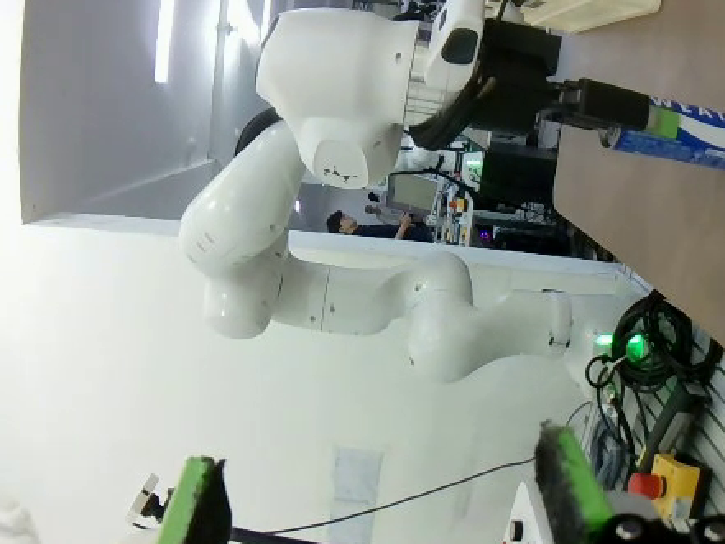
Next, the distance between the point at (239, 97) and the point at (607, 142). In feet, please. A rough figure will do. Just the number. 13
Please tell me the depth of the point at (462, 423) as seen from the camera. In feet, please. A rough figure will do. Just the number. 7
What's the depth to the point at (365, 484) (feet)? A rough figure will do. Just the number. 7
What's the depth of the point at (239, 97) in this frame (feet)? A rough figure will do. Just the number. 13
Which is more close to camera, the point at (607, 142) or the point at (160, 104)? point at (607, 142)
